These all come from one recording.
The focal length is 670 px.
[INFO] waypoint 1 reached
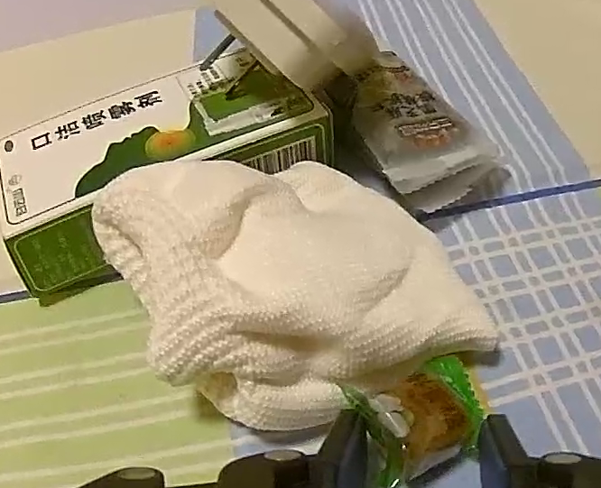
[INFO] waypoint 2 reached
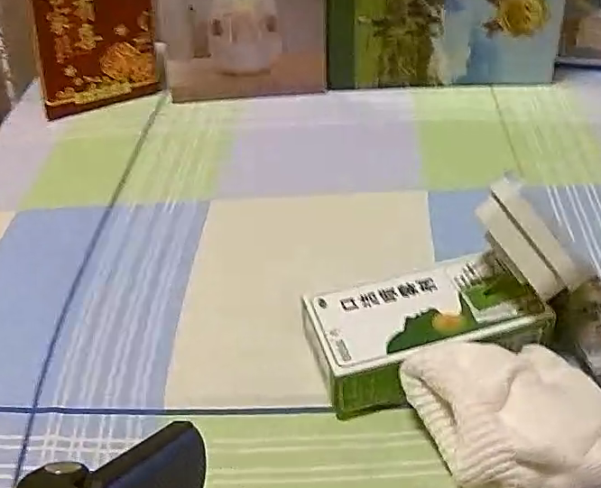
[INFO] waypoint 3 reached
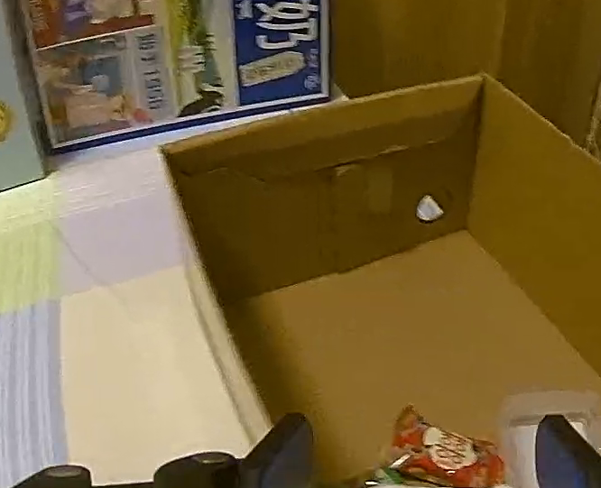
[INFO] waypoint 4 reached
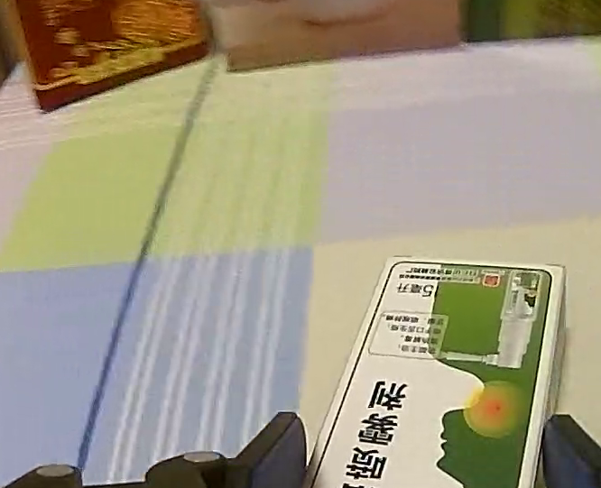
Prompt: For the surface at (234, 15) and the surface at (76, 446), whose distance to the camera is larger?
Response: The surface at (234, 15).

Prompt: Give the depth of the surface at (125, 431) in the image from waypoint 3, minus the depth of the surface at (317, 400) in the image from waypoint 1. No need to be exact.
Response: 0.21 m.

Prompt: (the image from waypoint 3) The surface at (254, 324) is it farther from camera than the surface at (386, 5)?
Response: No.

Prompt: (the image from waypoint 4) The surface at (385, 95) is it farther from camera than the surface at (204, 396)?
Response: Yes.

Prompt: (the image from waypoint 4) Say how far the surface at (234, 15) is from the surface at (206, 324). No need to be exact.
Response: 0.18 m.

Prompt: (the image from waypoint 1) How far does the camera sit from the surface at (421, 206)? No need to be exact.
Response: 0.22 m.

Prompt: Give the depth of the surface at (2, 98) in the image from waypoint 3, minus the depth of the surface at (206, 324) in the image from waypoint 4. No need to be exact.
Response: 0.28 m.

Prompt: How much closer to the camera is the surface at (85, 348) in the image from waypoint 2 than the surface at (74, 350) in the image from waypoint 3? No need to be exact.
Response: 0.07 m.

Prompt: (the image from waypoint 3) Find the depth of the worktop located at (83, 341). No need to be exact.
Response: 0.43 m.

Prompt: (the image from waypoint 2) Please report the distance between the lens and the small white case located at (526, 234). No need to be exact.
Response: 0.29 m.

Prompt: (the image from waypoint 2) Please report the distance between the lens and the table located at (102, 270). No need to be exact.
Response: 0.40 m.

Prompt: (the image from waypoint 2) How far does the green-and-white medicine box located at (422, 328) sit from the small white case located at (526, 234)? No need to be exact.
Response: 0.07 m.

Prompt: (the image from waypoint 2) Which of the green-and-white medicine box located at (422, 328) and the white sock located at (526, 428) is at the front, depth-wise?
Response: The white sock.

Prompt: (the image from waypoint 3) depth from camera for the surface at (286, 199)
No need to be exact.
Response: 0.41 m.

